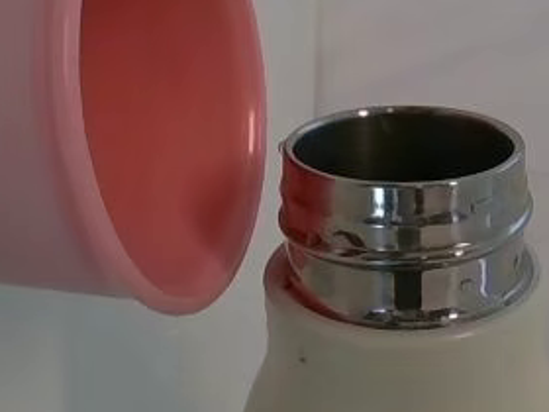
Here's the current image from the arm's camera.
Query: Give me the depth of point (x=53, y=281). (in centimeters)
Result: 11.1 centimeters.
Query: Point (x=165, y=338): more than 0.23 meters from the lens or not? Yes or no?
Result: Yes.
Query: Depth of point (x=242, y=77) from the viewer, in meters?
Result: 0.150 meters.
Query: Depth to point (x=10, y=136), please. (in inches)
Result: 3.8 inches.
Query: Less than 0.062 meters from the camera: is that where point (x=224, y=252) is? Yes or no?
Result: No.
